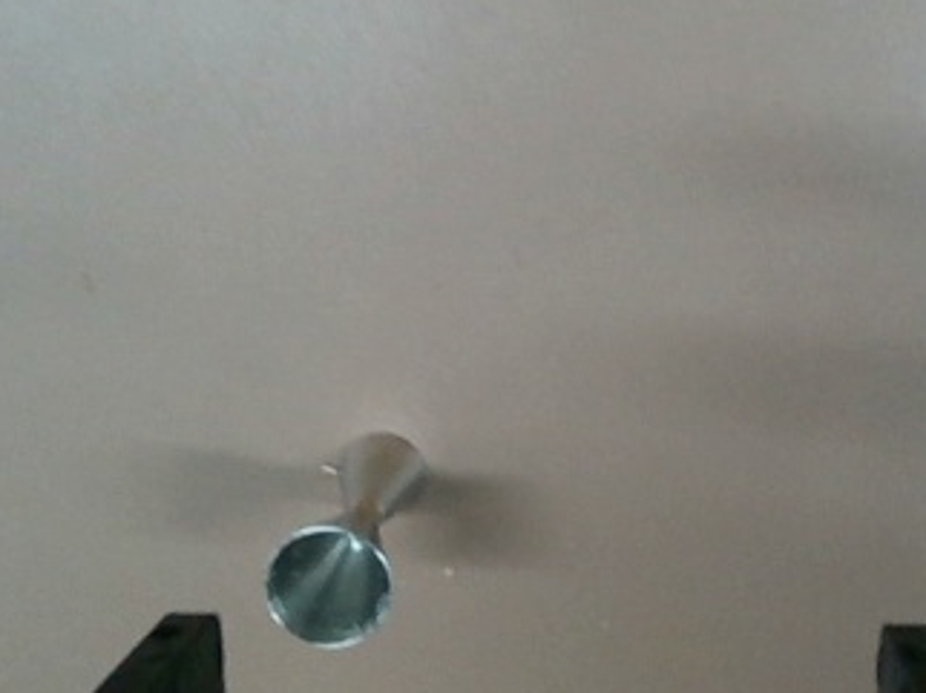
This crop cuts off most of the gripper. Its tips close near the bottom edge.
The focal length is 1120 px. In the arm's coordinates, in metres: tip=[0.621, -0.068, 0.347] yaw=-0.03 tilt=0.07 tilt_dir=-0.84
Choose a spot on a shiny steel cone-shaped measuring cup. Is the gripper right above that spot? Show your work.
Shiny steel cone-shaped measuring cup: pixel (329, 576)
Spot straight below the gripper: (562, 285)
Error right in the image ≈ -0.093 m
Error up in the image ≈ -0.095 m
Image right, in the arm's axes = (cos(yaw), sin(yaw)) = (cos(-0.03), sin(-0.03)) = (1.000, -0.030)
Image up, in the arm's axes = (-sin(yaw), cos(yaw)) = (0.030, 1.000)
Move = error right × image right + error up × image up = -0.093 × (1.000, -0.030) + (-0.095) × (0.030, 1.000) = (-0.096, -0.092) m
New position = tip + move = (0.621, -0.068) + (-0.096, -0.092) = (0.525, -0.160) m
Length of the move = √((-0.096)² + (-0.092)²) = 0.133 m
Lined up (within 0.02 m)? 0.133 ≥ 0.02, so no
